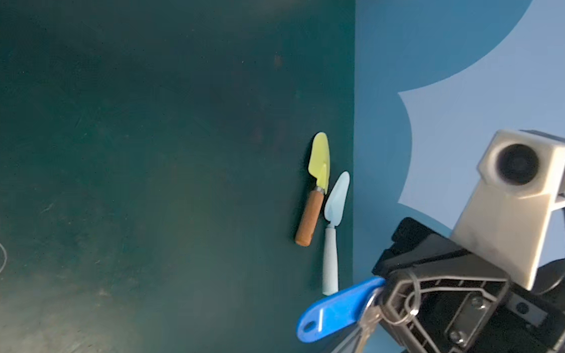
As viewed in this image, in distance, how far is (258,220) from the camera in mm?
417

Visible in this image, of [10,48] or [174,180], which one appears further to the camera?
[174,180]

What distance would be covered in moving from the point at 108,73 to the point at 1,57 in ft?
0.22

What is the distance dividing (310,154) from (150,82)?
295 millimetres

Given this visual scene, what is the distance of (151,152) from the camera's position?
0.28m

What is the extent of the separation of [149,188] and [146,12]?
138 millimetres

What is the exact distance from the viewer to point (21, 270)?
204mm

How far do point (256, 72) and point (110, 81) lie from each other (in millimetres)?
193

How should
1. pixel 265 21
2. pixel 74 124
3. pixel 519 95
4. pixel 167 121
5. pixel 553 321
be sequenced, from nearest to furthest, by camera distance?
1. pixel 553 321
2. pixel 74 124
3. pixel 167 121
4. pixel 265 21
5. pixel 519 95

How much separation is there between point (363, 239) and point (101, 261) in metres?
0.57

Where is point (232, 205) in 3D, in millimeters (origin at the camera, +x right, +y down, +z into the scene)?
(-56, 31, 374)

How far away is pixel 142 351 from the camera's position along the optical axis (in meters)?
0.28

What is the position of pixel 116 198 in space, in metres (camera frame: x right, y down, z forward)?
(-0.130, 0.017, 0.257)

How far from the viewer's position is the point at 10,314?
20.0 centimetres

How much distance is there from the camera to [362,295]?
6.19 inches

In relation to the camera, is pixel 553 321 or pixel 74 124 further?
pixel 74 124

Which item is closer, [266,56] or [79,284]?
[79,284]

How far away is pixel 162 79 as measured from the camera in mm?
294

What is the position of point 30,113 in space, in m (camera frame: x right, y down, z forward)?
(-0.161, -0.037, 0.208)

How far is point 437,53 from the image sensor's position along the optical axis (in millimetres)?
657

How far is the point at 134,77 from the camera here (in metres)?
0.27

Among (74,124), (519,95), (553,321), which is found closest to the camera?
(553,321)

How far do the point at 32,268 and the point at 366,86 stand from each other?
65.1 cm
